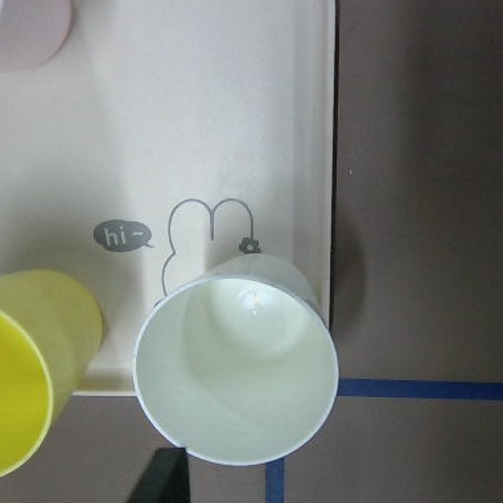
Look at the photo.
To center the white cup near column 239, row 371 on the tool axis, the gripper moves 5.9 cm to the left and 2.2 cm down.
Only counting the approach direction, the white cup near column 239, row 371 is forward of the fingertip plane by 13.6 cm.
